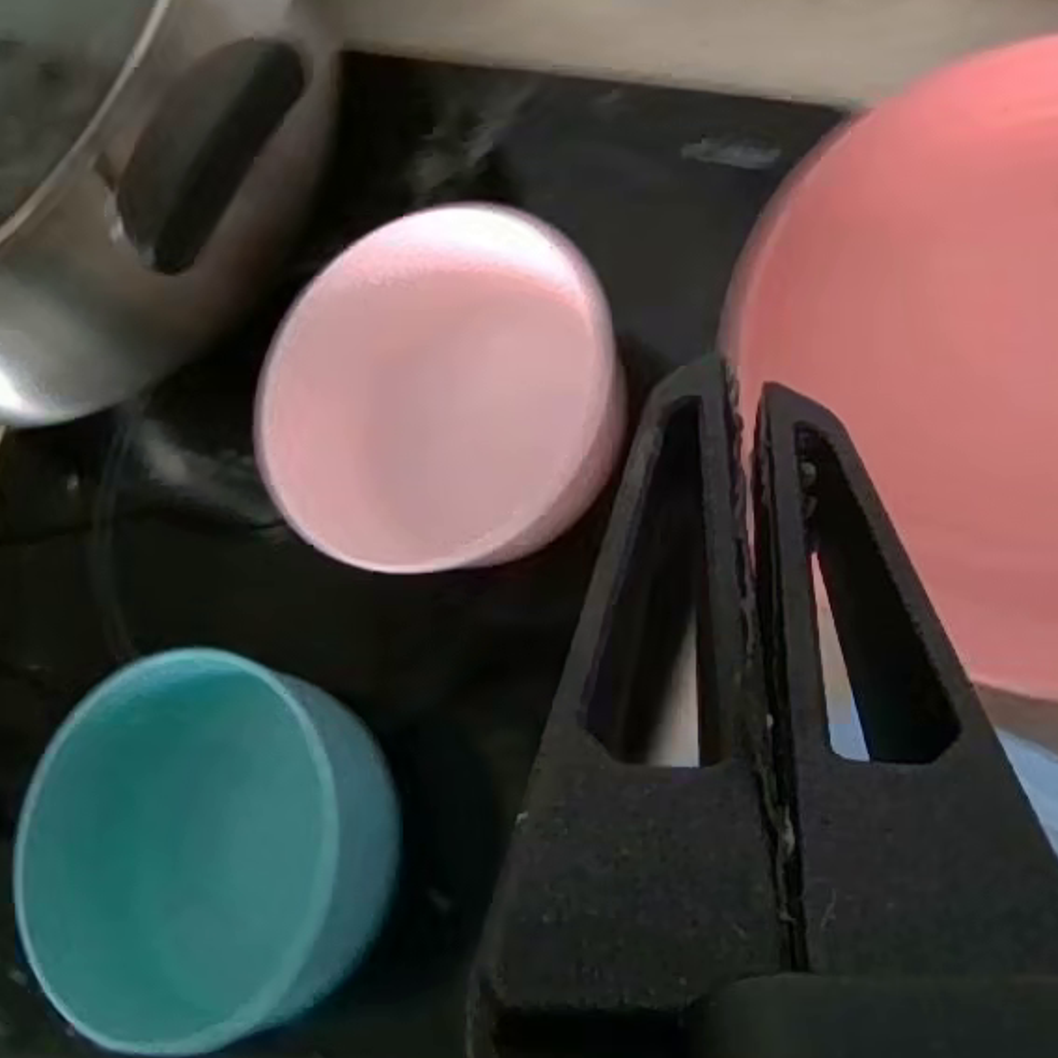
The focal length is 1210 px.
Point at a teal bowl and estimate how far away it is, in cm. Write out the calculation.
Location: (209, 807)
Endpoints: (15, 852), (398, 852)
Apparent size = 398 - 15 = 383 px
Actual size ≈ 12.1 cm
Distance = focal length × actual size / apparent size = 1210 × 12.1 / 383 = 38.2 cm
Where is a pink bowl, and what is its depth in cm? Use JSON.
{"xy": [441, 409], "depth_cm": 41.8}
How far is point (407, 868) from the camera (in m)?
0.386
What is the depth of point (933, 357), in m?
0.383
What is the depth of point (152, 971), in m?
0.379
